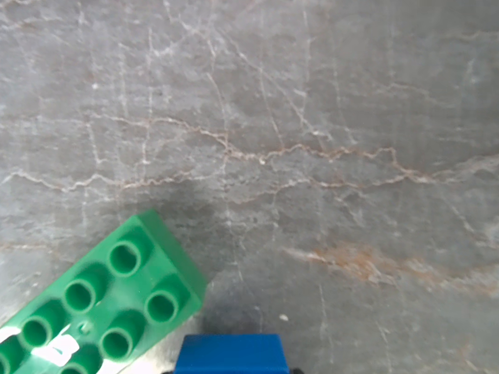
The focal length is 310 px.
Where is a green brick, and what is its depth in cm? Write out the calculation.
Position in the image: (132, 290)
Endpoints: (56, 280), (126, 365)
Span in the image = sqrt((126 - 56)^2 + (365 - 280)^2) = 110 px
Actual span ≈ 3.0 cm
Depth = focal length * actual span / span in the image = 310 * 3.0 / 110 = 8.5 cm
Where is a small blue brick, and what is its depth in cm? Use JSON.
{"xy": [231, 371], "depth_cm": 8.5}
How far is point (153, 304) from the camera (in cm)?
8.7
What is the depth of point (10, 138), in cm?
10.5
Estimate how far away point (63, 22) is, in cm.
10.2
